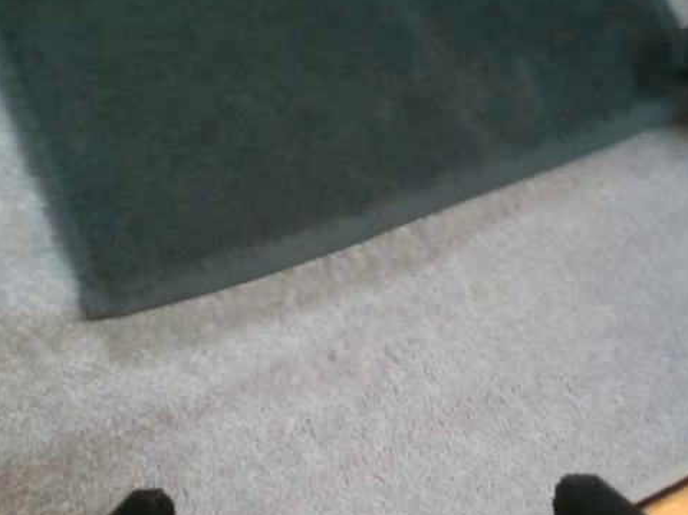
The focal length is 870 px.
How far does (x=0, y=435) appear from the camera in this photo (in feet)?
0.939

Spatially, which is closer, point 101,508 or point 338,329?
point 101,508

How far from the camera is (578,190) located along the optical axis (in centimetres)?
37.7

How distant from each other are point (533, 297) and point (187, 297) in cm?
14.2

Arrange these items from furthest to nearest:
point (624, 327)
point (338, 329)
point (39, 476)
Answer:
point (624, 327) > point (338, 329) > point (39, 476)

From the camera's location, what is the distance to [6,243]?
0.979ft

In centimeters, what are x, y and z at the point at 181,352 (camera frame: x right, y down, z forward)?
(-5.8, 3.4, 31.1)

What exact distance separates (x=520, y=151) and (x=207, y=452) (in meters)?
0.179

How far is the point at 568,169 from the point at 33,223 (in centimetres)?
21.7

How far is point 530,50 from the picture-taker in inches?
15.01

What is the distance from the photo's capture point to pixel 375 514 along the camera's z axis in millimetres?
322

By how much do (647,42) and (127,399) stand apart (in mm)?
275

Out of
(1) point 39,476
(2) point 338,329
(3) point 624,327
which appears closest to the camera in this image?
(1) point 39,476

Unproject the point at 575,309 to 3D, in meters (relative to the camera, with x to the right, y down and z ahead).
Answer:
(0.096, 0.022, 0.366)

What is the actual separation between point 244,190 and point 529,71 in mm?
138

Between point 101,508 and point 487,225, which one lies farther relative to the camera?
point 487,225

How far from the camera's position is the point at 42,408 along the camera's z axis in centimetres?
29.2

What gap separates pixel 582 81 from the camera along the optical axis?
0.387 metres

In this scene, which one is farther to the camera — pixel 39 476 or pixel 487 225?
pixel 487 225

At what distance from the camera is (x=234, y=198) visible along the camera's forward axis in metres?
0.327

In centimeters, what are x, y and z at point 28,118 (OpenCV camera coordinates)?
(-11.0, -4.9, 30.9)

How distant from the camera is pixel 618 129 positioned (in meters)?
0.389

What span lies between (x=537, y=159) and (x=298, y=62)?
0.109 m
